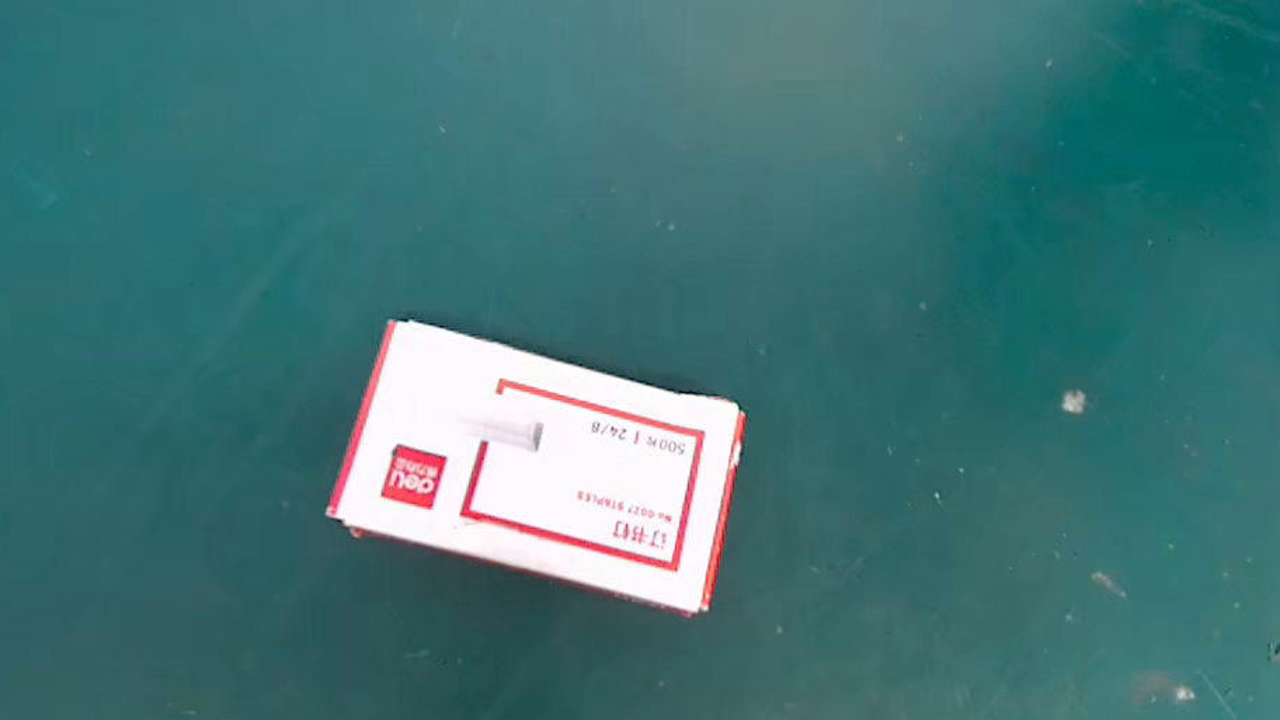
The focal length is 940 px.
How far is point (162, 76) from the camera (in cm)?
20.3
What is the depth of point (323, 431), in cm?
18.6
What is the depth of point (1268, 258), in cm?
24.2
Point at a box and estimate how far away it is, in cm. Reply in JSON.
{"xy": [527, 462], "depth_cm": 17.9}
